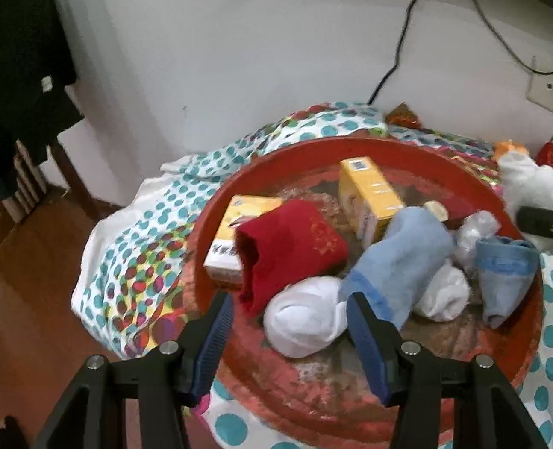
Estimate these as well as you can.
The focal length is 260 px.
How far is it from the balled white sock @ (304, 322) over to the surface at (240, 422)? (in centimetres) 9.0
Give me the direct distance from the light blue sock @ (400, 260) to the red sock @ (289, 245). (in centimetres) 7.1
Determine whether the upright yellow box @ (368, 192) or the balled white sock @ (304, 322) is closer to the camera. balled white sock
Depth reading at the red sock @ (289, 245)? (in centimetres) 16.8
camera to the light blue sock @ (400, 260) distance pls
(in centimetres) 14.7
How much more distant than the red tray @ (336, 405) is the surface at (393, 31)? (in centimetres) 16.3
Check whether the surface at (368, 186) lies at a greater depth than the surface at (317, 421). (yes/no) Yes.
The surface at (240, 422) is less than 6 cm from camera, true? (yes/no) No.
